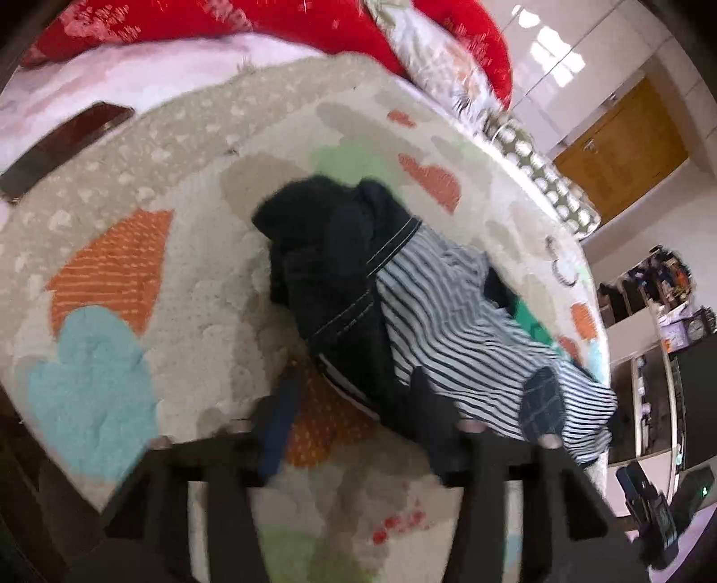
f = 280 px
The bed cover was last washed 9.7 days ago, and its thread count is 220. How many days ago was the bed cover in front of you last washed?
The bed cover was last washed 9.7 days ago.
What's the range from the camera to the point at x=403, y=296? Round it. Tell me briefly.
Estimated at 14 cm.
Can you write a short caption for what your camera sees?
A crumpled striped and dark garment lies on a bed covered with a heart-patterned spread.
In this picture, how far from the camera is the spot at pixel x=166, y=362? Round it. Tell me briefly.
Looks like 10 cm.
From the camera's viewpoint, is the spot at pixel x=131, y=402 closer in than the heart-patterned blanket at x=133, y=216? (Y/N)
Y
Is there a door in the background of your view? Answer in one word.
Yes
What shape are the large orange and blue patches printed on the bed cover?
Heart shapes
